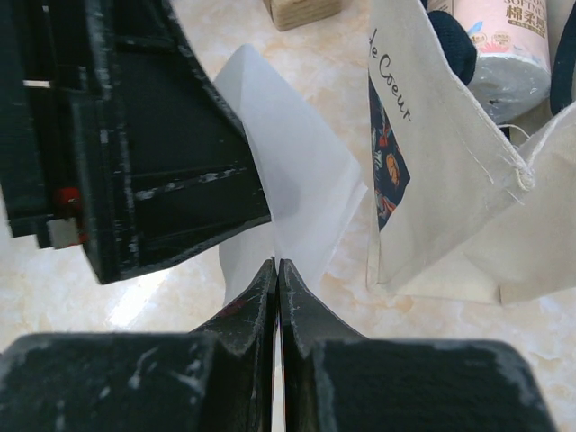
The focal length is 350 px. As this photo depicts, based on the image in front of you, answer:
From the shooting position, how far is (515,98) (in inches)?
11.88

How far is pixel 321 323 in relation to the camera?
0.082 meters

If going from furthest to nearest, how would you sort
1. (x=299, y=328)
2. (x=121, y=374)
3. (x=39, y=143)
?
(x=39, y=143) > (x=299, y=328) > (x=121, y=374)

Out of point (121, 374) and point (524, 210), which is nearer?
point (121, 374)

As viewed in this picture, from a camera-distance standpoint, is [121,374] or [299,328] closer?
[121,374]

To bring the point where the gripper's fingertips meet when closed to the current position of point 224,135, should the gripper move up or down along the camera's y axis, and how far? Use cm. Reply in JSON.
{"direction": "up", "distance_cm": 4.9}

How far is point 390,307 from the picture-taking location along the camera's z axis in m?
0.359

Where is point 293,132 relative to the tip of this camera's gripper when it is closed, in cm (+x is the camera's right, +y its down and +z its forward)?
(0.6, -5.8, 0.7)

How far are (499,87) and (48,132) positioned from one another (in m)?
0.327

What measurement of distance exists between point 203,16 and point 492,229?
476mm

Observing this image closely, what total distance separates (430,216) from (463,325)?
0.605 ft

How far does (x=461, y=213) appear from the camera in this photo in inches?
7.26

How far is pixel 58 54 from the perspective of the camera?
9.3 cm

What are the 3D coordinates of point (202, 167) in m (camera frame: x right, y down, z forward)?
(-0.029, -0.017, 0.119)

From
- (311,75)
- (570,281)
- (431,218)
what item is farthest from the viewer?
(311,75)

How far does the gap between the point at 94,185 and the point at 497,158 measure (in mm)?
141

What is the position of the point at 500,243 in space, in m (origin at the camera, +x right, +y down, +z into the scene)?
(0.165, 0.019, 0.271)

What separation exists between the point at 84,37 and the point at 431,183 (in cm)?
19.0

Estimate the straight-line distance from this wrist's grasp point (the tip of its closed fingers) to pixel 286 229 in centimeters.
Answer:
1.8

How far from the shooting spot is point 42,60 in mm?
95

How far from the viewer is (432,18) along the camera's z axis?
0.160 metres

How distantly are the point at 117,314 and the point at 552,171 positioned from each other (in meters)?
0.396

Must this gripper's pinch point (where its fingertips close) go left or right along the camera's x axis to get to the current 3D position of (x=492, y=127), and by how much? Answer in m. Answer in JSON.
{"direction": "right", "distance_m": 0.084}

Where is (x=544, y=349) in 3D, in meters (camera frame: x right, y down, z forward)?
(0.249, 0.127, 0.338)

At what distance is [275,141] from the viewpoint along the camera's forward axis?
0.148 m

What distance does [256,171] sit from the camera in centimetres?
13.8

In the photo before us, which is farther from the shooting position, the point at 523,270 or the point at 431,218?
the point at 523,270
